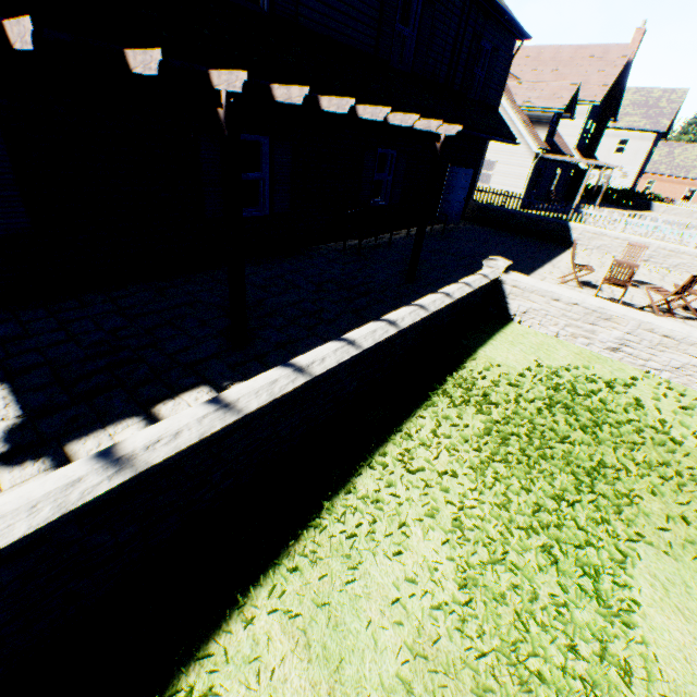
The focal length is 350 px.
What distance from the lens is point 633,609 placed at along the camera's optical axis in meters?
2.81

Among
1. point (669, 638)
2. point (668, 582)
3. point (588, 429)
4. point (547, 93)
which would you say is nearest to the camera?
point (669, 638)

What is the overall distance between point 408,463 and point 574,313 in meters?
4.80

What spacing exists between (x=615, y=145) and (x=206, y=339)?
5204 centimetres

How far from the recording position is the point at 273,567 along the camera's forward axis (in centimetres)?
289

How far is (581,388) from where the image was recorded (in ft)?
17.4

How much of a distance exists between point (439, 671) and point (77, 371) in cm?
472

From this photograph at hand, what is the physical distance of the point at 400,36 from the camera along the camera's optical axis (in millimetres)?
9172

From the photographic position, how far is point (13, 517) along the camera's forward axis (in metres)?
1.91

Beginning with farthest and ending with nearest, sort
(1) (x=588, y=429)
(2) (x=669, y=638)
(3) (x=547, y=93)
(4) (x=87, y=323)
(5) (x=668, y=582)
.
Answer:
(3) (x=547, y=93) → (4) (x=87, y=323) → (1) (x=588, y=429) → (5) (x=668, y=582) → (2) (x=669, y=638)

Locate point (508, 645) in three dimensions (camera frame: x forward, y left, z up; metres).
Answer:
(2.58, -1.18, -2.20)

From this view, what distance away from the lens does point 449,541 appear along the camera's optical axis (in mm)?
3158

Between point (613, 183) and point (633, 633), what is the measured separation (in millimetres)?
51818

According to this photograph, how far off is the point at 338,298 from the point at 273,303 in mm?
1295

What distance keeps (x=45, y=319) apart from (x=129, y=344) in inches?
57.9

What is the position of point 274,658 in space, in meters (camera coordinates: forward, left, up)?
(2.45, 0.52, -2.17)

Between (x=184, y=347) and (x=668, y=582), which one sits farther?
(x=184, y=347)

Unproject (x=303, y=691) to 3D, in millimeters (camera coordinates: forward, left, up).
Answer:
(2326, 302, -2286)

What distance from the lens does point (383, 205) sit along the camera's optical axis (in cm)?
1159

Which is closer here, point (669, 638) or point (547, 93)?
point (669, 638)

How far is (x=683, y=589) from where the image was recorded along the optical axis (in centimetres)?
303

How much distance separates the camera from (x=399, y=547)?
3123 millimetres

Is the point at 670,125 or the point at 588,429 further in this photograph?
the point at 670,125
